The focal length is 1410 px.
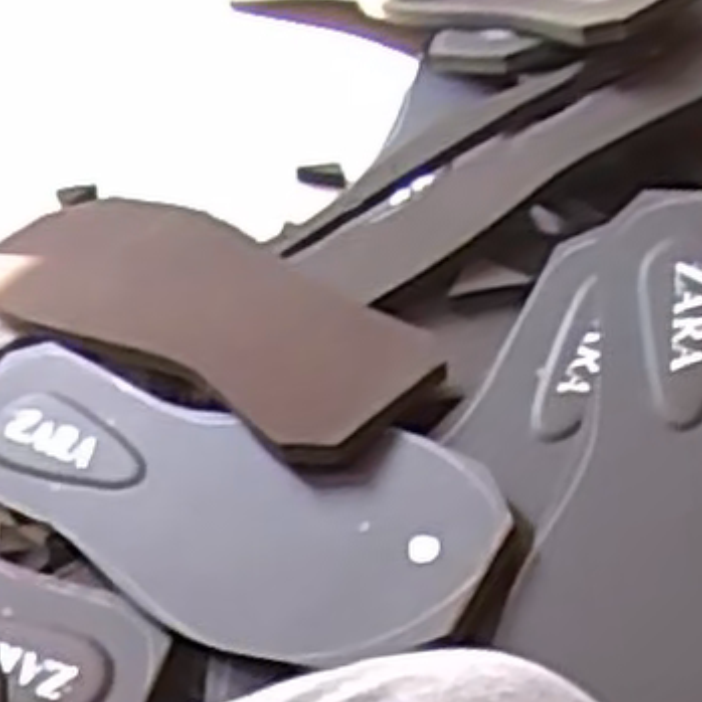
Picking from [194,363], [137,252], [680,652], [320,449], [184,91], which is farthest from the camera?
[184,91]

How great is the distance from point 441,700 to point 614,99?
335 millimetres

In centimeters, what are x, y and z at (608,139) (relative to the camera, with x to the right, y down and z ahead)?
(10.7, -8.8, 59.0)

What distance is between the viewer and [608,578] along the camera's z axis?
48.2 cm

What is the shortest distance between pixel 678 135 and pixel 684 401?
0.120 m

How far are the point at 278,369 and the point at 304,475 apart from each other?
0.054 metres

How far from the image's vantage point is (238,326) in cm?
59.5

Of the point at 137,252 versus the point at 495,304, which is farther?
the point at 137,252

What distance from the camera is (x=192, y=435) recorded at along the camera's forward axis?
1.847 ft

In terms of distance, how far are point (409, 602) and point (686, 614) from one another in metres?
0.093

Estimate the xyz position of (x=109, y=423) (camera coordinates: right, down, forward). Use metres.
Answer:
(-0.100, 0.030, 0.579)

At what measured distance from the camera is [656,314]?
0.520 meters

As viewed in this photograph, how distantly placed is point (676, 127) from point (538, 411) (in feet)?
0.430

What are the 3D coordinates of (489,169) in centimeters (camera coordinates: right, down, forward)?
(6.1, -8.0, 62.6)

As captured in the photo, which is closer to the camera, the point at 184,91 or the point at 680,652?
the point at 680,652

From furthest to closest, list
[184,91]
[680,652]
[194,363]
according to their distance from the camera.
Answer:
1. [184,91]
2. [194,363]
3. [680,652]

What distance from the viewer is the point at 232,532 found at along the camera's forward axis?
528 millimetres

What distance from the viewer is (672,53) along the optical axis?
606 mm

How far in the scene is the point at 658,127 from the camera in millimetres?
574

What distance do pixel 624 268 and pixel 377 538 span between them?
0.142 m

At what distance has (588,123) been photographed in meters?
0.600

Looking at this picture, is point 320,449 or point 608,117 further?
point 608,117

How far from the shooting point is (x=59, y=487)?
0.564 metres
